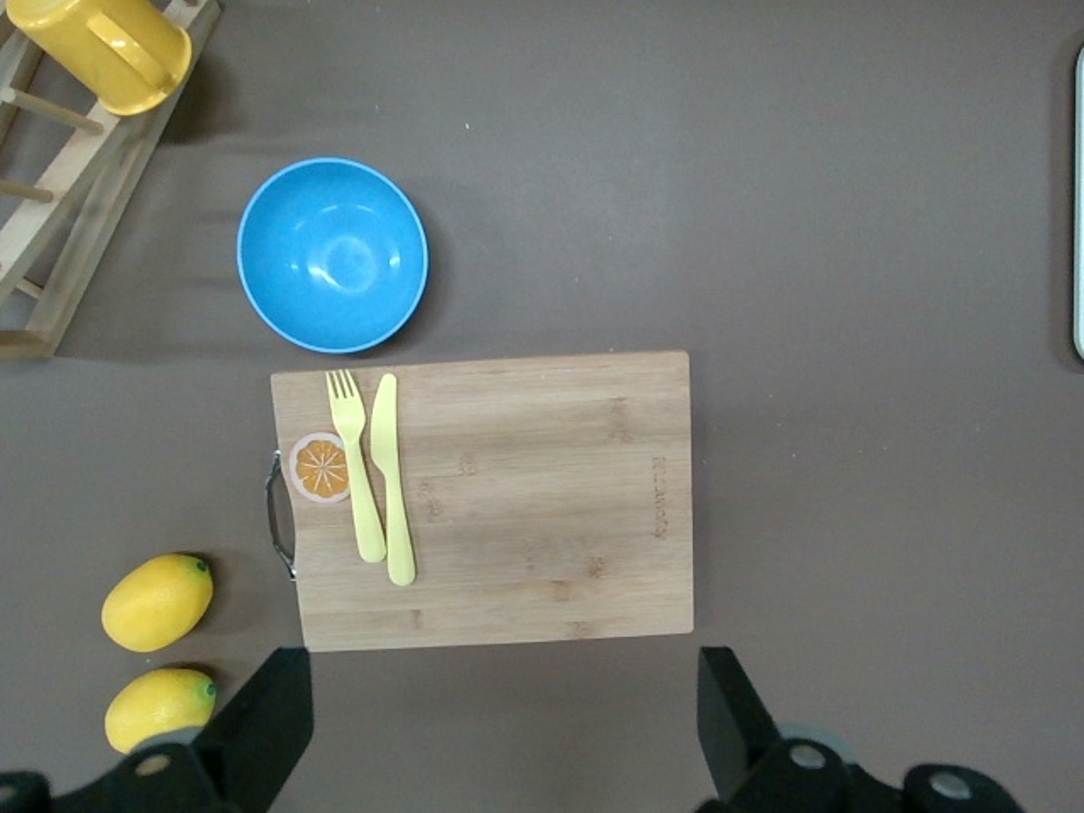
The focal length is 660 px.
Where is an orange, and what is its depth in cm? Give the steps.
Position in the image: (317, 456)
Edge pixels: (318, 432), (318, 502)
Size in pixels = 502 − 432 = 70 px
Actual size ≈ 5.7 cm
Distance = focal length × actual size / size in pixels = 660 × 5.7 / 70 = 53.7 cm
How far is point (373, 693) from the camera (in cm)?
57.2
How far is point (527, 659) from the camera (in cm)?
56.8
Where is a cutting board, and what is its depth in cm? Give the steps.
Position in the image: (547, 466)
Edge pixels: (293, 511), (689, 492)
Size in pixels = √((689 − 293)² + (511 − 492)²) = 396 px
Actual size ≈ 32.2 cm
Distance = focal length × actual size / size in pixels = 660 × 32.2 / 396 = 53.7 cm
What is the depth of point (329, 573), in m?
0.541
